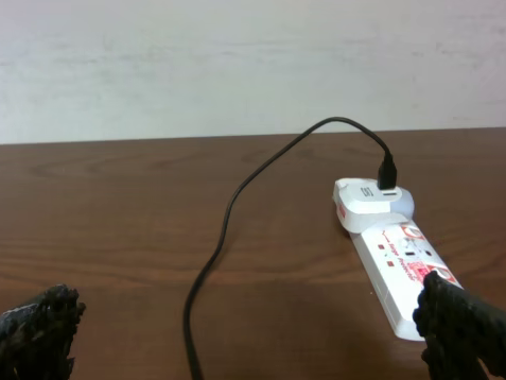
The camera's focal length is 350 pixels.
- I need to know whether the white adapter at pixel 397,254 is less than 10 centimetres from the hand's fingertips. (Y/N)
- N
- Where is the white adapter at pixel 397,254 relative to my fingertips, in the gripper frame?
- 14.2 centimetres right, then 11.1 centimetres down, then 18.5 centimetres forward
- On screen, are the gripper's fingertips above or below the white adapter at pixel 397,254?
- below
